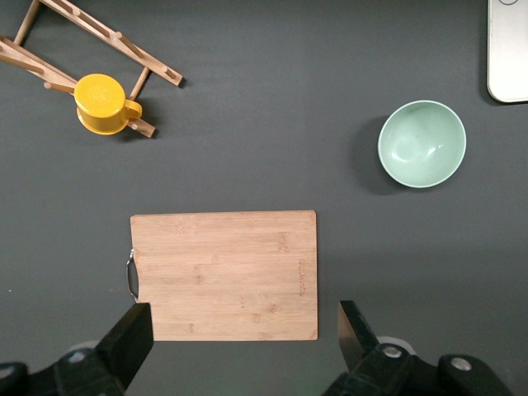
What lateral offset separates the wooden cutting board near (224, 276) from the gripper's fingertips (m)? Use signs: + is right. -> -0.066
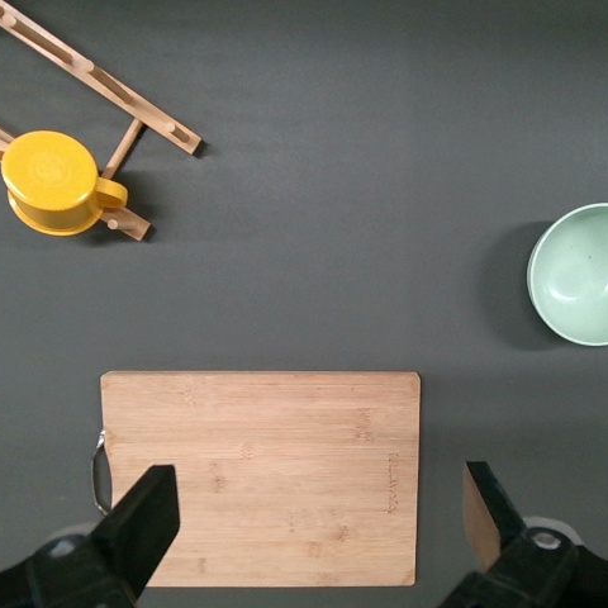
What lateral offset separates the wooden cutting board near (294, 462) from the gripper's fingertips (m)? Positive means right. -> -0.053
